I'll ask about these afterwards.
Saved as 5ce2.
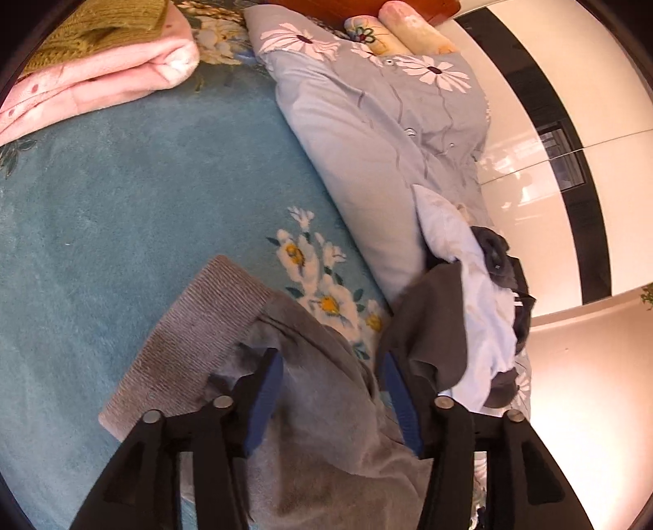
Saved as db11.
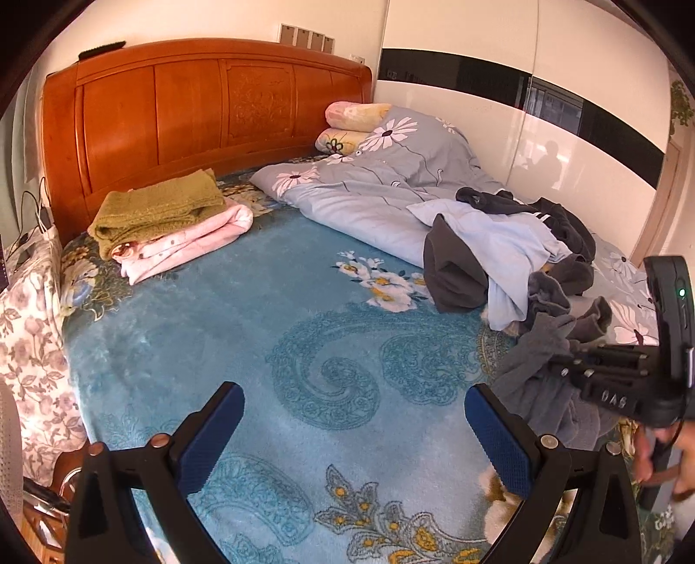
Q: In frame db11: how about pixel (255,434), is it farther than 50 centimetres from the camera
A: no
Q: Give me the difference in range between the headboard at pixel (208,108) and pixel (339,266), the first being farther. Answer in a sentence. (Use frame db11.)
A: Seen from the camera, the headboard at pixel (208,108) lies further off than pixel (339,266) by about 17.9 centimetres.
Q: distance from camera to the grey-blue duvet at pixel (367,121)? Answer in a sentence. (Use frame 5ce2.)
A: The depth of the grey-blue duvet at pixel (367,121) is 31.1 centimetres.
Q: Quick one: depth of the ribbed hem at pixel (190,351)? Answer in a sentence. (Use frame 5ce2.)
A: Along the camera's viewing axis, the ribbed hem at pixel (190,351) is 13.0 centimetres out.
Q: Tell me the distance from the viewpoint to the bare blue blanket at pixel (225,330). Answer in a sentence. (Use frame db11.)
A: Along the camera's viewing axis, the bare blue blanket at pixel (225,330) is 32.9 centimetres out.
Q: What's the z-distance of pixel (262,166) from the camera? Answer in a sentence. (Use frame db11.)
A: The z-distance from the camera to pixel (262,166) is 98.2 centimetres.
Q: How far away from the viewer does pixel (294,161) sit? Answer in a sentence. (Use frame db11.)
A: Pixel (294,161) sits 104.8 centimetres from the camera.
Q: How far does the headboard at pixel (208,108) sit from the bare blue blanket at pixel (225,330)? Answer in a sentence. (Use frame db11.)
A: Measured in 3D, the distance from the bare blue blanket at pixel (225,330) to the headboard at pixel (208,108) is 87.3 centimetres.
